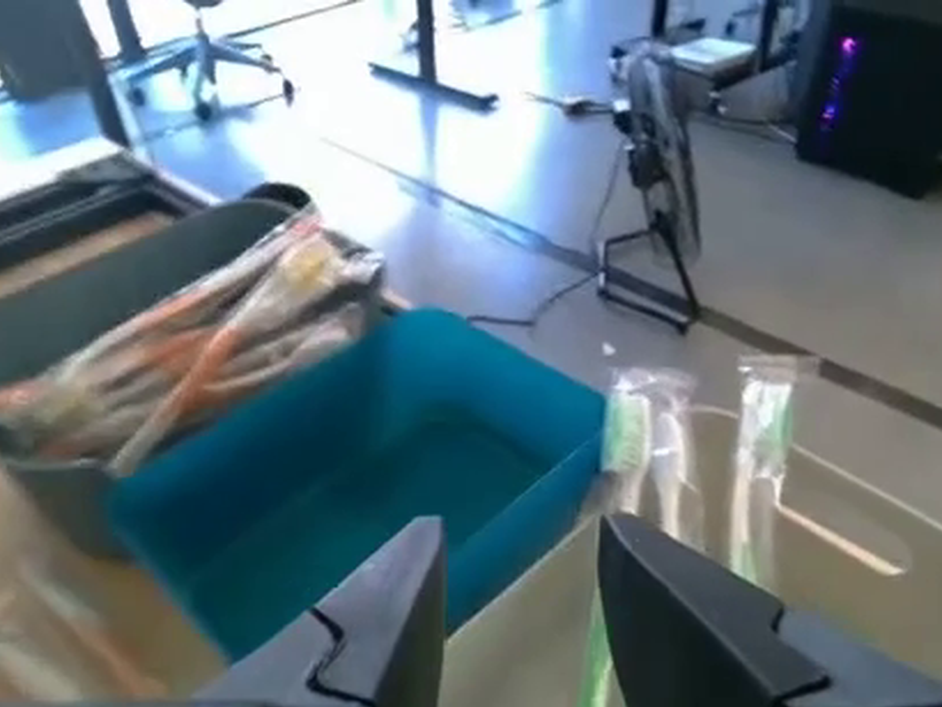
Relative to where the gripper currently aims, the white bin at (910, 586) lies 14.7 centimetres right and 9.3 centimetres down.
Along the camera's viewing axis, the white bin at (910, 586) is 26.0 centimetres out.
